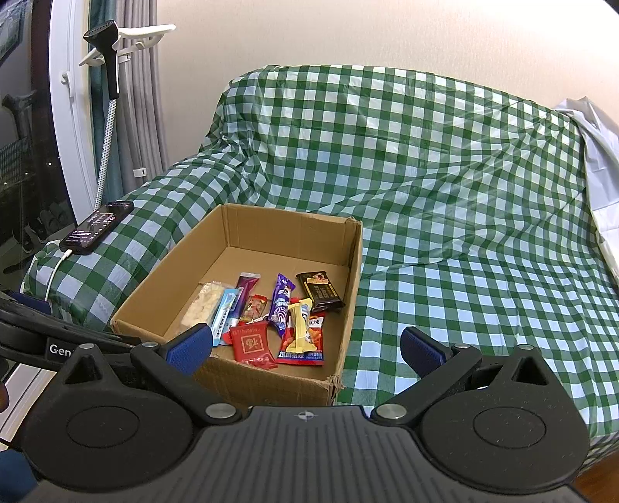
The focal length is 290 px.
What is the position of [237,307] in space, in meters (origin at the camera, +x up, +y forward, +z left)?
(-0.074, 0.435, 0.107)

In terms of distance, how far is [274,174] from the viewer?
2.518 ft

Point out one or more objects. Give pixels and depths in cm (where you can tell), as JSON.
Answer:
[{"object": "checked seat", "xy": [483, 302], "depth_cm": 49.8}, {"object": "white cloth", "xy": [599, 163]}, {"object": "garment steamer hose", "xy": [105, 147], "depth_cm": 64.7}]

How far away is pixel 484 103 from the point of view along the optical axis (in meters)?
0.598

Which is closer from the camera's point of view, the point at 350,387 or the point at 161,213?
the point at 350,387

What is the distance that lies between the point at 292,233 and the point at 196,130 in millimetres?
726

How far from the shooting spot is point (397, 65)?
70.2cm

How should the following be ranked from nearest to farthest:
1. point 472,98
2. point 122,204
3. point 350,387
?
1. point 350,387
2. point 122,204
3. point 472,98

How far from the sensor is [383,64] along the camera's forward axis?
0.709m

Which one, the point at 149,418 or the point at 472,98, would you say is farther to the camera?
the point at 472,98

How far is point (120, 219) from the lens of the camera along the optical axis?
16.06 inches

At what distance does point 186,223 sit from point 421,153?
23.19 inches

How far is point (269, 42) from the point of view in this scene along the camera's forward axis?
73.8cm

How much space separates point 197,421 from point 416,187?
688 mm

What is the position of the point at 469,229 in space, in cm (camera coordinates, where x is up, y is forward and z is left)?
(7.2, 63.1, -40.3)

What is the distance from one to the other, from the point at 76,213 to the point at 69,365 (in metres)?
1.190

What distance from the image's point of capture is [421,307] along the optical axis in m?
0.495

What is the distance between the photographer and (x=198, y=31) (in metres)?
0.739
